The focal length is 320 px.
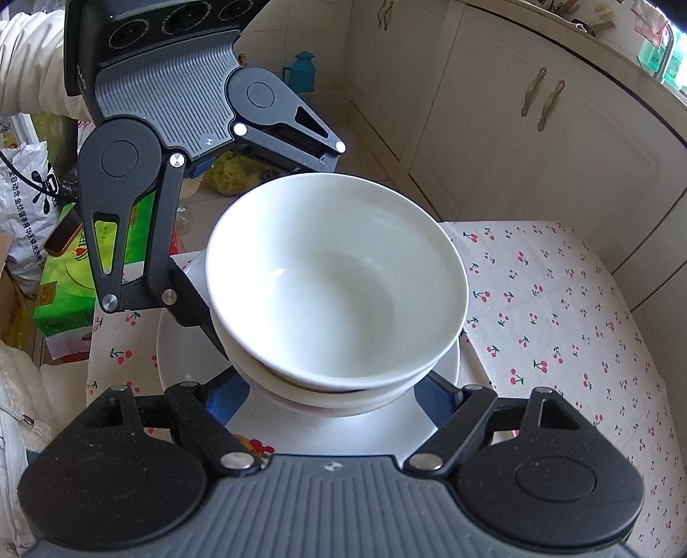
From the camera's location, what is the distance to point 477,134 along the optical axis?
74.1 cm

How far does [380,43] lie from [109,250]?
1264 millimetres

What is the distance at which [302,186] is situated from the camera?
0.468 feet

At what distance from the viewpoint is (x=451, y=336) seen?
0.106m

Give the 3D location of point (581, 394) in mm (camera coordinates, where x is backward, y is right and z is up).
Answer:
(-222, 233, -96)

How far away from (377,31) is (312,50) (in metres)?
0.401

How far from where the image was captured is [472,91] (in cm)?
69.7

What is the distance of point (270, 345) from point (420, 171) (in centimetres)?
107.7

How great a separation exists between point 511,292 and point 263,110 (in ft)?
0.870

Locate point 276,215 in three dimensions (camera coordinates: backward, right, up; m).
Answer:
(-0.141, -0.026, 0.035)

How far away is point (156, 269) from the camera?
12.1cm

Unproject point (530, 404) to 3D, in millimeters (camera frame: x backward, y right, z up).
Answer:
(-75, 56, -32)

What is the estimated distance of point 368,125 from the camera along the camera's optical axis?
1.316 meters

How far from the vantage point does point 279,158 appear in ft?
0.533

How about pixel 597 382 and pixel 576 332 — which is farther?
pixel 576 332

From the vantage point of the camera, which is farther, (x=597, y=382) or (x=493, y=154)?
(x=493, y=154)

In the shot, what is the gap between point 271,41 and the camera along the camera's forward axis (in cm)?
116.8

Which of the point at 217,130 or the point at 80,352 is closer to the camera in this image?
the point at 217,130

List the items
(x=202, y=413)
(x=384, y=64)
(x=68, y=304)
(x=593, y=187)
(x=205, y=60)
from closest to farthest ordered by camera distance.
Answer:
(x=202, y=413)
(x=205, y=60)
(x=68, y=304)
(x=593, y=187)
(x=384, y=64)

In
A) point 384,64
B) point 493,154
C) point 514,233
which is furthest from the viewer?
point 384,64

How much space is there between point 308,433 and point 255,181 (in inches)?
40.55

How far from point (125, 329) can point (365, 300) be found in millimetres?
181

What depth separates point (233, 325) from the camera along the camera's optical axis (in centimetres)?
9.8
